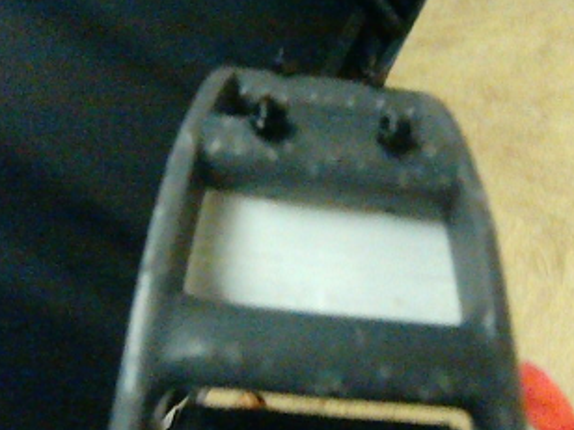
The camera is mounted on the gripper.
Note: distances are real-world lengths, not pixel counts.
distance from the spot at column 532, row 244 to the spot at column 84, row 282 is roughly 589 millimetres
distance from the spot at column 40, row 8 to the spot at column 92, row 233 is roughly 284 millimetres
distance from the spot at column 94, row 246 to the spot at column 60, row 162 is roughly 117 millimetres
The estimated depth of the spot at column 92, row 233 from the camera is 709 millimetres.
